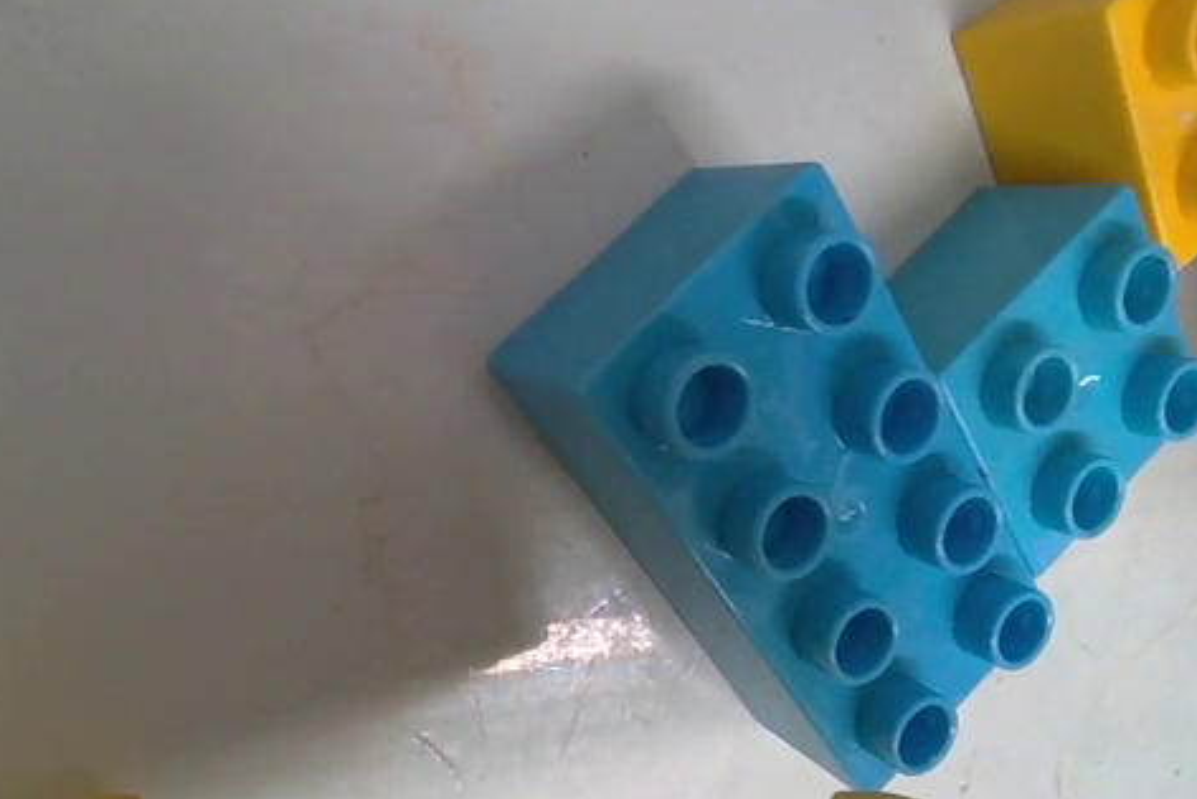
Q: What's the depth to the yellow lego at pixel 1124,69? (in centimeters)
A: 10.3cm
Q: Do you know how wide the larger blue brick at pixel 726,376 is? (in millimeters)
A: 35mm
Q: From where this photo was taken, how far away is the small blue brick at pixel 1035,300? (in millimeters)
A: 105mm
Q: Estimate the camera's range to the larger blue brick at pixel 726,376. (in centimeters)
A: 8.8cm
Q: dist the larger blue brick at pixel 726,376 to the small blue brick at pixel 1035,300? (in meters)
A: 0.042m
